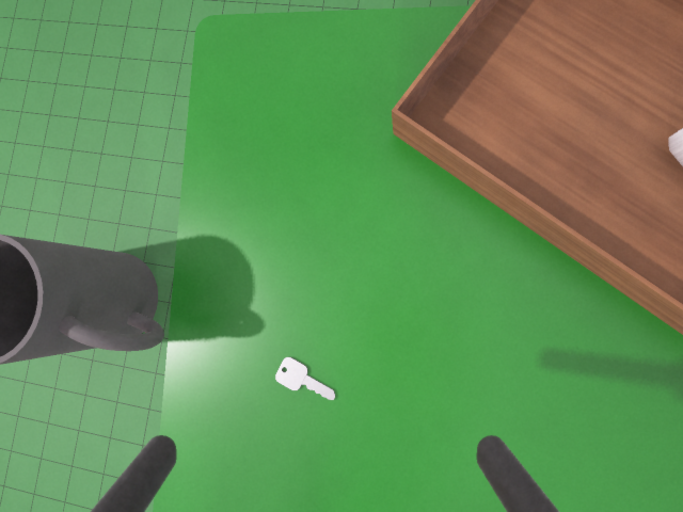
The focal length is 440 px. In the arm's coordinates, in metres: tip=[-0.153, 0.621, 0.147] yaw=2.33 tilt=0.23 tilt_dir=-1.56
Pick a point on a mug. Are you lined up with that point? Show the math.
Mug: pixel (73, 299)
Spot straight below the gripper: (371, 363)
Offset right in the picture ≈ -0.162 m
Offset up in the picture ≈ 0.045 m
Picture right, in the arm's axes = (cos(yaw), sin(yaw)) = (cos(2.33), sin(2.33)) = (-0.688, 0.725)
Picture up, in the arm's axes = (-sin(yaw), cos(yaw)) = (-0.725, -0.688)
Move = offset right × picture right + offset up × picture up = -0.162 × (-0.688, 0.725) + 0.045 × (-0.725, -0.688) = (0.079, -0.148) m
Goal = tip + move = (-0.153, 0.621) + (0.079, -0.148) = (-0.074, 0.473) m
Distance to move = √(0.079² + (-0.148)²) = 0.168 m
Lined up (within 0.02 m)? 0.168 ≥ 0.02, so no
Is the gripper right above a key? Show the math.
Key: pixel (301, 378)
Spot straight below the gripper: (371, 363)
Offset right in the picture ≈ -0.049 m
Offset up in the picture ≈ -0.011 m
Picture right, in the arm's axes = (cos(yaw), sin(yaw)) = (cos(2.33), sin(2.33)) = (-0.688, 0.725)
Picture up, in the arm's axes = (-sin(yaw), cos(yaw)) = (-0.725, -0.688)
Move = offset right × picture right + offset up × picture up = -0.049 × (-0.688, 0.725) + (-0.011) × (-0.725, -0.688) = (0.042, -0.028) m
Goal = tip + move = (-0.153, 0.621) + (0.042, -0.028) = (-0.111, 0.593) m
Distance to move = √(0.042² + (-0.028)²) = 0.050 m
Lined up (within 0.02 m)? 0.050 ≥ 0.02, so no
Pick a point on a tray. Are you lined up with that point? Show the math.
Tray: pixel (568, 130)
Spot straight below the gripper: (371, 363)
Offset right in the picture ≈ 0.136 m
Offset up in the picture ≈ 0.161 m
Picture right, in the arm's axes = (cos(yaw), sin(yaw)) = (cos(2.33), sin(2.33)) = (-0.688, 0.725)
Picture up, in the arm's axes = (-sin(yaw), cos(yaw)) = (-0.725, -0.688)
Move = offset right × picture right + offset up × picture up = 0.136 × (-0.688, 0.725) + 0.161 × (-0.725, -0.688) = (-0.210, -0.012) m
Goal = tip + move = (-0.153, 0.621) + (-0.210, -0.012) = (-0.363, 0.609) m
Distance to move = √((-0.210)² + (-0.012)²) = 0.210 m
Lined up (within 0.02 m)? 0.210 ≥ 0.02, so no
